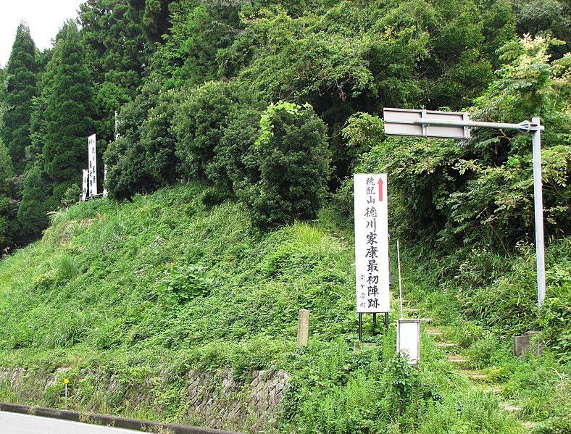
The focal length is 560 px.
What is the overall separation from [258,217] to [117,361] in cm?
641

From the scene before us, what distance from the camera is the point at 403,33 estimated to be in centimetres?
2009

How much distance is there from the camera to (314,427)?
741cm

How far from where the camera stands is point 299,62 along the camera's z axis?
20406 millimetres

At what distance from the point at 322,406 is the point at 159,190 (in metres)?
19.7

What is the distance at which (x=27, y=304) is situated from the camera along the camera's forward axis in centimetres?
2072

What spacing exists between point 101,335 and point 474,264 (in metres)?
9.83

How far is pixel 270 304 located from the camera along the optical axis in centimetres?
1241

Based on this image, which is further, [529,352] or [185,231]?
[185,231]

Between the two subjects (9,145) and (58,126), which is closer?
(58,126)

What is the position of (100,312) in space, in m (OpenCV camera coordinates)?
(-5.68, 2.93, 17.06)

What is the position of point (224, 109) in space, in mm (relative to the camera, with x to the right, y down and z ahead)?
(-2386, -4207, 21672)

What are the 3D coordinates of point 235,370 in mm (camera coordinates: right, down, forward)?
(-839, 2598, 9406)

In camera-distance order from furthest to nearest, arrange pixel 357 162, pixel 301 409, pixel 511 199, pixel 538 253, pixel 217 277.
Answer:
1. pixel 357 162
2. pixel 217 277
3. pixel 511 199
4. pixel 538 253
5. pixel 301 409

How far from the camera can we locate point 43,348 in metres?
16.4

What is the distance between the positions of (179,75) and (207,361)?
79.4 feet

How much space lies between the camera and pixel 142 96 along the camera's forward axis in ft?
96.1

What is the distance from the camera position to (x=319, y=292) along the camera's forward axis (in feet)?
38.9

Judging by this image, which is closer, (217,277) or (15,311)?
(217,277)

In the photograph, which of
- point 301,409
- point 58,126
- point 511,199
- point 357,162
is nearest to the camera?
point 301,409

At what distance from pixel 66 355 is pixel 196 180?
1082 cm

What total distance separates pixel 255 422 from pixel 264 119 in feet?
34.0

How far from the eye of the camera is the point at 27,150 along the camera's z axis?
40.7 metres
